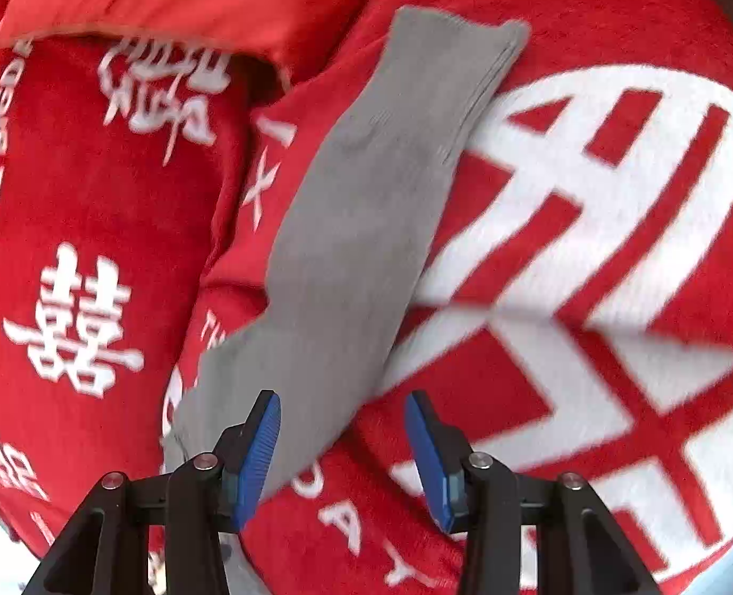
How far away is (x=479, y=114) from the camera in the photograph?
0.372 feet

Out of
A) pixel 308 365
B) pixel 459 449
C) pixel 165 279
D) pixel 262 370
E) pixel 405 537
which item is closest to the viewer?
pixel 459 449

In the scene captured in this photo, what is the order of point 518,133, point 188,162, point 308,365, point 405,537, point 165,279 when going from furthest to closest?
point 165,279 → point 188,162 → point 308,365 → point 405,537 → point 518,133

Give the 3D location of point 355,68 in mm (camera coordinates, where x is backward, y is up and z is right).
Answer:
(-168, 144, -4)

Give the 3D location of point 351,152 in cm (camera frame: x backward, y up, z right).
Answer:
(-15.9, 7.6, -0.7)

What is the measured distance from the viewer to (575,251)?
0.291 feet

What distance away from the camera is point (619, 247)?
0.257 ft

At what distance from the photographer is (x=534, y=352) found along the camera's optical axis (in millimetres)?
101

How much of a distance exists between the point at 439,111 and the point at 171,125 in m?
0.270

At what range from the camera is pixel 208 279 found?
13.48 inches

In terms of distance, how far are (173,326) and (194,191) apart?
17.8cm

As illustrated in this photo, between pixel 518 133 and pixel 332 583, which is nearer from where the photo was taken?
pixel 518 133

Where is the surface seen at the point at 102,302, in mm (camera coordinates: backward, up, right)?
(-290, -1, -306)

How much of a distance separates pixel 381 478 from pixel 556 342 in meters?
0.115

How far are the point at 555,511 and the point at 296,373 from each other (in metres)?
0.172

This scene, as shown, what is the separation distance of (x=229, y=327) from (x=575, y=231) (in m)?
0.298

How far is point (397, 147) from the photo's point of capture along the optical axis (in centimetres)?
14.0

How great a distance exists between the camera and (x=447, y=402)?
5.02 inches

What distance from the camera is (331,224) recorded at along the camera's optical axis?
6.59 inches

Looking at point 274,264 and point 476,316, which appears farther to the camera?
point 274,264

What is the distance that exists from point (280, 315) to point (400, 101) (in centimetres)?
16.0

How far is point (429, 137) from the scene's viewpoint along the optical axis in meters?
0.128

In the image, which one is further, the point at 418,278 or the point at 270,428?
the point at 418,278
